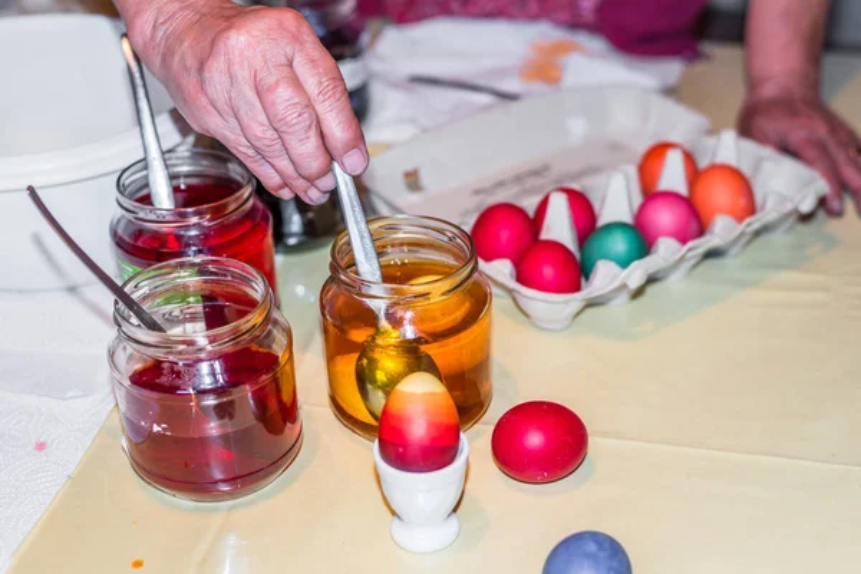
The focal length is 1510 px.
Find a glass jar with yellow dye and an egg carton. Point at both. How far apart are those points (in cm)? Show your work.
Glass jar with yellow dye: at (406, 319), depth ≈ 85.4 cm
Egg carton: at (666, 254), depth ≈ 96.6 cm
Offset in the image plane ≈ 16.9 cm
Depth offset = 96.6 - 85.4 = 11.2 cm
Distance = √(offset in the image plane² + depth offset²) = √(16.9² + 11.2²) = 20.3 cm
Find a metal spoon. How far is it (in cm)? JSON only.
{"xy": [386, 337], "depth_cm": 85.2}
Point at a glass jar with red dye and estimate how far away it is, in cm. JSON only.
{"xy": [207, 380], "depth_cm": 82.3}
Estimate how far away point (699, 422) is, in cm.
89.3
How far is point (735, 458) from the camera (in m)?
0.864
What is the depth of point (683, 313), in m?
0.989
